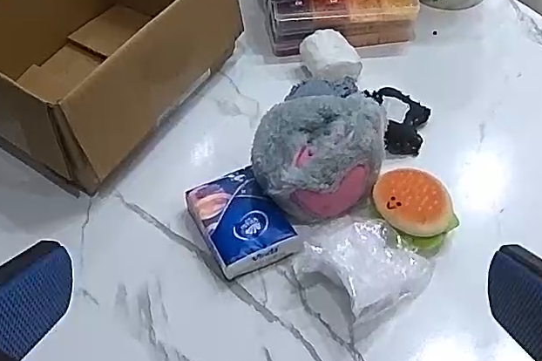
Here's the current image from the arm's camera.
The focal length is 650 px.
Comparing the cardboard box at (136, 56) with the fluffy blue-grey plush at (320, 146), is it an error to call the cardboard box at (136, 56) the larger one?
no
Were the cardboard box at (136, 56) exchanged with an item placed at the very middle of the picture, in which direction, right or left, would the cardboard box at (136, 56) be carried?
right
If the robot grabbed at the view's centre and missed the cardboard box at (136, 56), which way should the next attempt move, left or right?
left
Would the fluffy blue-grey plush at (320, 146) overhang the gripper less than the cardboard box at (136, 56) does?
yes
